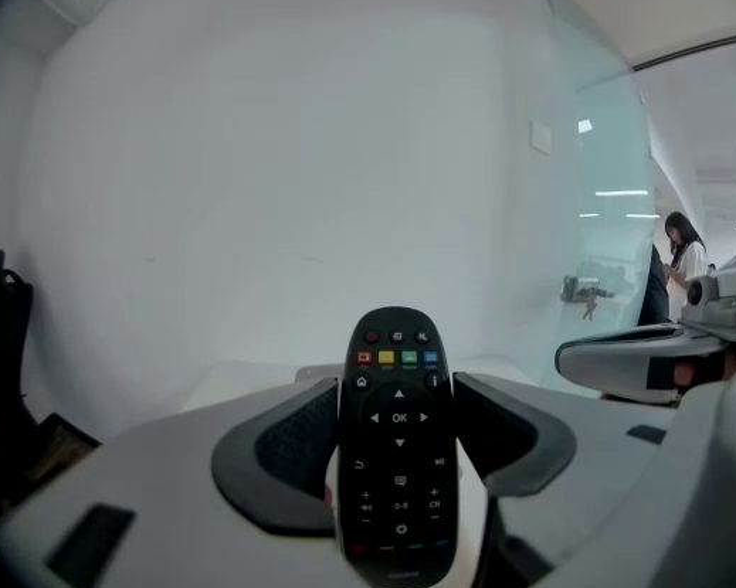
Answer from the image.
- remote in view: Y
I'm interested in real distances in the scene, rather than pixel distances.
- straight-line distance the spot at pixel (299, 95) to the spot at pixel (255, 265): 0.392 m
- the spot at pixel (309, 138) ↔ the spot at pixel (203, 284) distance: 0.406 m
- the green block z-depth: Not in this picture
